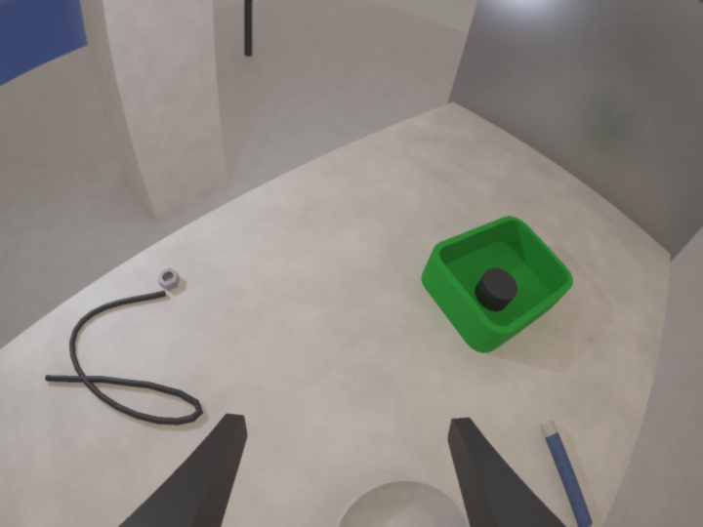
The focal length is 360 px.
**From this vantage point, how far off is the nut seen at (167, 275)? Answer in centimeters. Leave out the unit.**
32.9

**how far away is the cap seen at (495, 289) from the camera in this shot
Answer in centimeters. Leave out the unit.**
34.3

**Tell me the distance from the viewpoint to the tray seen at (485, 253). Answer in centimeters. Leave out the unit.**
40.6

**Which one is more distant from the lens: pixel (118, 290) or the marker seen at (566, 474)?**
pixel (118, 290)

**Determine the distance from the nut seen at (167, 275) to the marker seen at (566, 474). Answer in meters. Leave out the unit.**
0.425

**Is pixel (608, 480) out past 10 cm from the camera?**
yep

